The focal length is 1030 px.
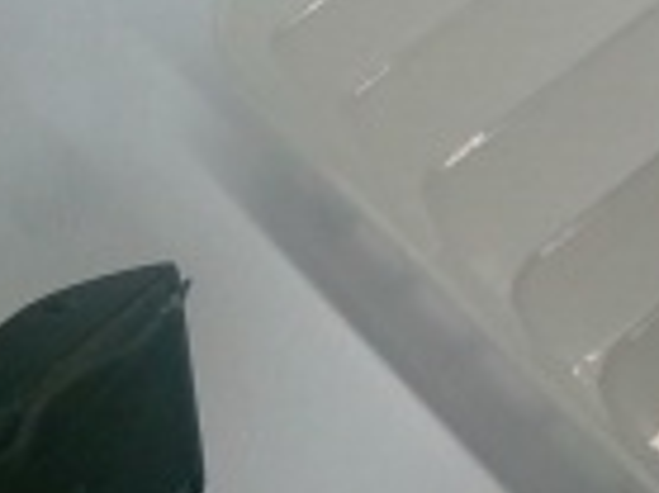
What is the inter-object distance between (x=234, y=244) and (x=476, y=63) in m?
0.085

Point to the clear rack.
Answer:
(542, 120)

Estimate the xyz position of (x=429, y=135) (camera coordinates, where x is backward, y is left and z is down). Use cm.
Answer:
(-22.6, -2.2, -2.4)

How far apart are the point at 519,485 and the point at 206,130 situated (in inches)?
5.29

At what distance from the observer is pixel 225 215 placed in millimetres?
282

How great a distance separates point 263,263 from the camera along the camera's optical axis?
271mm

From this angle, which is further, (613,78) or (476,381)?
(476,381)

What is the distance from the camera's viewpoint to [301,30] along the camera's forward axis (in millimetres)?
225

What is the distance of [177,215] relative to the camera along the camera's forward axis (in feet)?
0.939

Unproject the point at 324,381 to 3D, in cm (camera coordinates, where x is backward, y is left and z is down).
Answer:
(-25.0, 0.0, 3.2)

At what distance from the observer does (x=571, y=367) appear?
200 millimetres

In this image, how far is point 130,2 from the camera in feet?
1.092

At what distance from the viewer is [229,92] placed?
0.303 m

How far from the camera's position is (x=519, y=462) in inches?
8.89

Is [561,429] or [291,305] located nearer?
[561,429]

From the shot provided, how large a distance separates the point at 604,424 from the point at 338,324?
0.080m

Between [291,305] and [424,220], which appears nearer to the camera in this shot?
[424,220]
